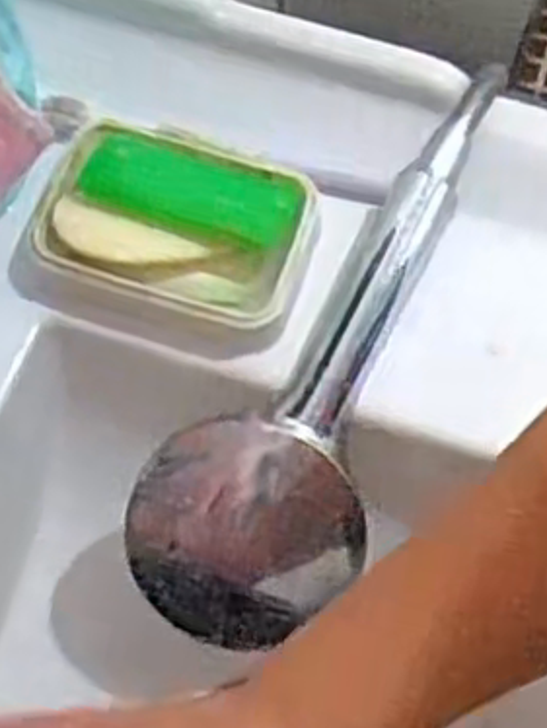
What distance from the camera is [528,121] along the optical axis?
1.881 ft

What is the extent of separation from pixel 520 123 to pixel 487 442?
15.8 cm

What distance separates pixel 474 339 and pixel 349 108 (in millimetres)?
134

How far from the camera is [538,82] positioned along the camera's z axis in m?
1.626

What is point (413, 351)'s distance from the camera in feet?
1.793

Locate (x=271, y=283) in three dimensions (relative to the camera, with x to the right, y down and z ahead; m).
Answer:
(-0.001, -0.037, 0.540)

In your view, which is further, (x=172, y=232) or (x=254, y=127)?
(x=254, y=127)

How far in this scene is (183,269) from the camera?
533mm

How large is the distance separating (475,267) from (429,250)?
30mm

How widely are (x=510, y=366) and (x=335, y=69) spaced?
168 millimetres

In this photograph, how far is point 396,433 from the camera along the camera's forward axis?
52.9 cm

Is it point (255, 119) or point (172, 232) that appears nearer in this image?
point (172, 232)

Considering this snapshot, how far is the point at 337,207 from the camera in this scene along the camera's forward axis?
56.5 cm

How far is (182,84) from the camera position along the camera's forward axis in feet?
1.978

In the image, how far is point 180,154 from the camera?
549 mm

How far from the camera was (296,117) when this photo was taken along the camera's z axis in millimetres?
600

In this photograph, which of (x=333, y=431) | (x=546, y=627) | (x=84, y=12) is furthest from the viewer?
(x=84, y=12)

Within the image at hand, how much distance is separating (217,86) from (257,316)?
0.136 meters

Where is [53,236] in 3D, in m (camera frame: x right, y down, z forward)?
(-0.100, -0.058, 0.532)

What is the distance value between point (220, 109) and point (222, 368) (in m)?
0.149

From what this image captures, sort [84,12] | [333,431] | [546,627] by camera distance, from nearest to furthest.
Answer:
[546,627]
[333,431]
[84,12]

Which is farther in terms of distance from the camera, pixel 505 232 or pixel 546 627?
pixel 505 232

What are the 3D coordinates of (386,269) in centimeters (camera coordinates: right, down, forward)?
(5.2, -4.4, 54.4)
